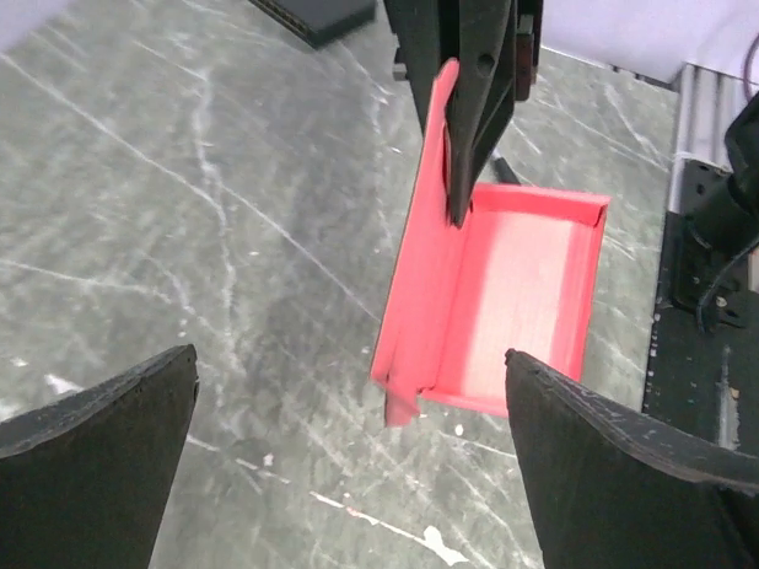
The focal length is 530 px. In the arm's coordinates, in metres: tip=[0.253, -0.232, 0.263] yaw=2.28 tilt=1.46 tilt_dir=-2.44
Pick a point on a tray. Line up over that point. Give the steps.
Tray: at (496, 275)
Where the gripper would land: (329, 524)
Gap right in the picture ≈ 0.090 m
Gap up in the picture ≈ 0.117 m
Picture right, in the arm's axes = (cos(yaw), sin(yaw)) = (cos(2.28), sin(2.28)) = (-0.651, 0.759)
Picture up, in the arm's axes = (-sin(yaw), cos(yaw)) = (-0.759, -0.651)
Move = gap right · picture right + gap up · picture up = 0.090 · (-0.651, 0.759) + 0.117 · (-0.759, -0.651) = (-0.147, -0.008) m
New position = tip + move = (0.253, -0.232) + (-0.147, -0.008) = (0.106, -0.240) m
Distance to move = √((-0.147)² + (-0.008)²) = 0.147 m
Lined up before moving (within 0.02 m)? 0.147 ≥ 0.02, so no
